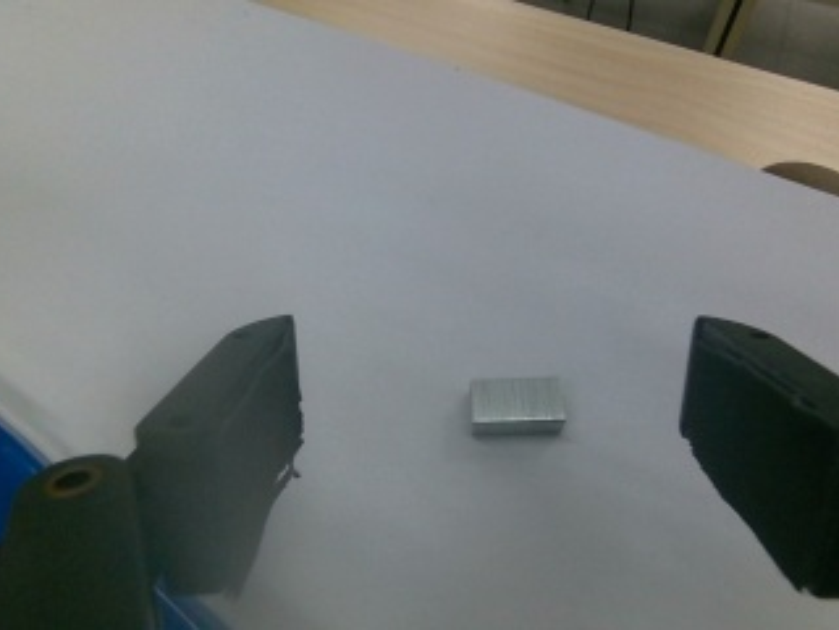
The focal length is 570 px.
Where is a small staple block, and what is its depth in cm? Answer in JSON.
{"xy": [517, 405], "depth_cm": 14.8}
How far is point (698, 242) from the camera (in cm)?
18.7
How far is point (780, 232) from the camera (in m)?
0.19
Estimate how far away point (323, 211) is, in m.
0.20
